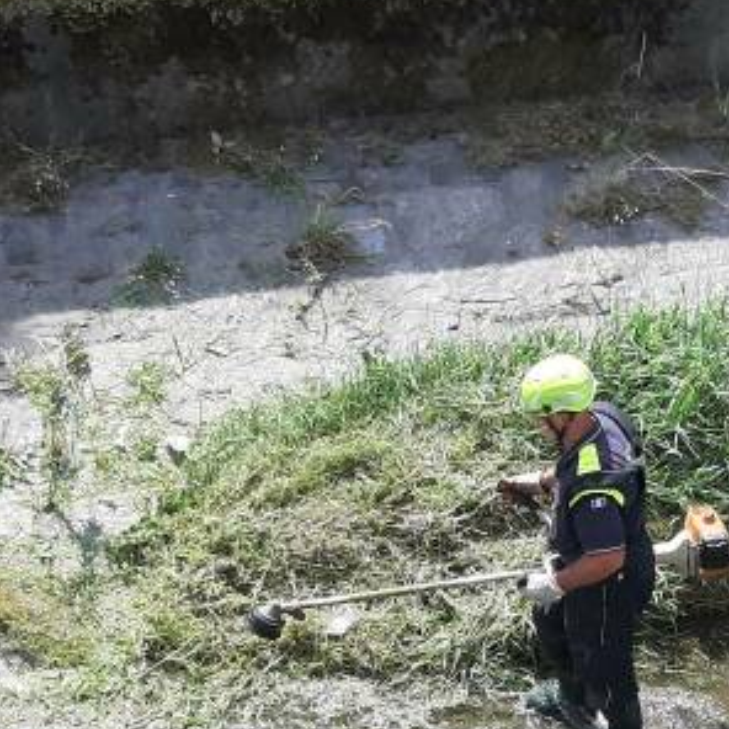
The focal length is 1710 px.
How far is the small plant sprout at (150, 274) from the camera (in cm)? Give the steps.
Edge pixels: (125, 284), (185, 284)
True size: about 27.0 cm
Size in the image = 185 - 125 = 60 px
Depth = focal length * true size / size in the image = 1710 * 27.0 / 60 = 769.5 cm
